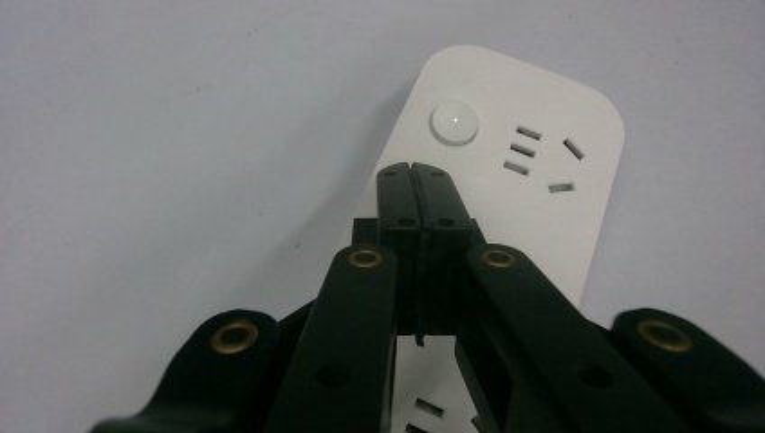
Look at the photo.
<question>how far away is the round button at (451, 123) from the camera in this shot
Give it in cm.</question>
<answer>Approximately 12.3 centimeters.</answer>
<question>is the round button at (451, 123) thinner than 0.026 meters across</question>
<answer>Yes.</answer>
